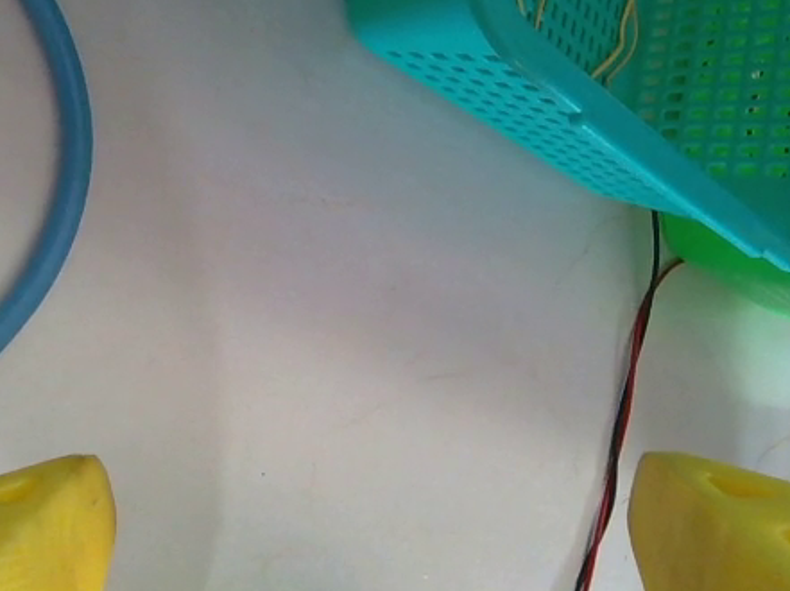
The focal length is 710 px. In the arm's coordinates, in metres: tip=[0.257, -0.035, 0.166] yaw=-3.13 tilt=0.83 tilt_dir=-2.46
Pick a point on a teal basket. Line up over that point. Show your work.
Teal basket: at (713, 129)
Going straight down, the gripper lands at: (39, 362)
Error right in the picture ≈ 0.315 m
Error up in the picture ≈ 0.091 m
Picture right, in the arm's axes = (cos(yaw), sin(yaw)) = (cos(-3.13), sin(-3.13)) = (-1.000, -0.012)
Picture up, in the arm's axes = (-sin(yaw), cos(yaw)) = (0.012, -1.000)
Move = error right × picture right + error up × picture up = 0.315 × (-1.000, -0.012) + 0.091 × (0.012, -1.000) = (-0.314, -0.095) m
Target = tip + move = (0.257, -0.035) + (-0.314, -0.095) = (-0.057, -0.130) m
Distance to move = √((-0.314)² + (-0.095)²) = 0.328 m
Lined up to begin with (within 0.02 m)? 0.328 ≥ 0.02, so no
